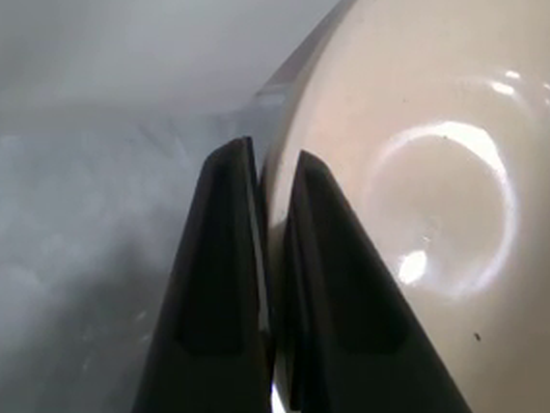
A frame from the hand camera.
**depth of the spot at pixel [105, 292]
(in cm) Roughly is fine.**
The spot at pixel [105, 292] sits about 72 cm away.

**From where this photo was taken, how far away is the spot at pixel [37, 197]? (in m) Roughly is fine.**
Depth: 0.70 m.

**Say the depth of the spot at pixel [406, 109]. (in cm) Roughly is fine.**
17 cm.

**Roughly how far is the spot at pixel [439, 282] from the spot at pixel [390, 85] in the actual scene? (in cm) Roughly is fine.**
Estimated: 6 cm.

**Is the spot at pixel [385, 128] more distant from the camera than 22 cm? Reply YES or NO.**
NO

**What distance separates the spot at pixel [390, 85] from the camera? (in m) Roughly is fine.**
Somewhere near 0.16 m.

